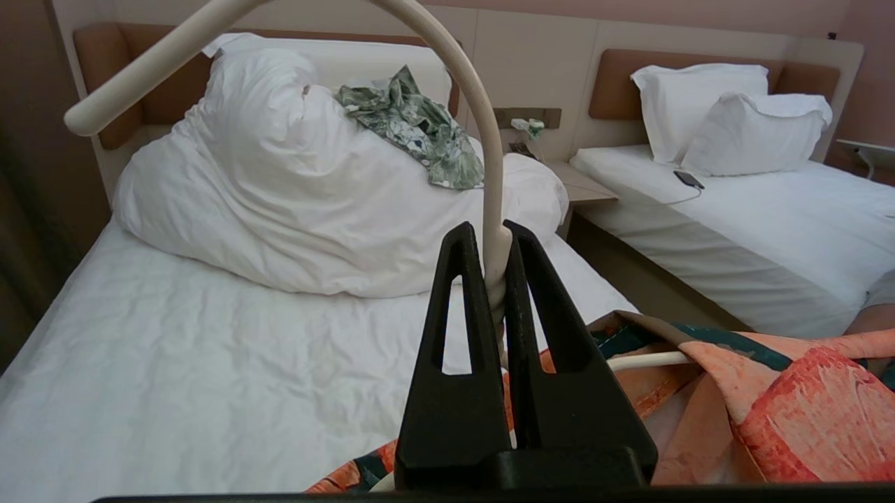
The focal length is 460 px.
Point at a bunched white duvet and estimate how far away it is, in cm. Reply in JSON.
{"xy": [294, 188], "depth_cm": 92.0}
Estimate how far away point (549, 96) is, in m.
1.95
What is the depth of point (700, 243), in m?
1.51
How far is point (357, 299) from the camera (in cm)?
96.2
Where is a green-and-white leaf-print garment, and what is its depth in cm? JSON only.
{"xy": [412, 126], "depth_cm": 98.7}
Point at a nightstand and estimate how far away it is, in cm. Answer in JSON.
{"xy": [580, 184], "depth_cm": 188.2}
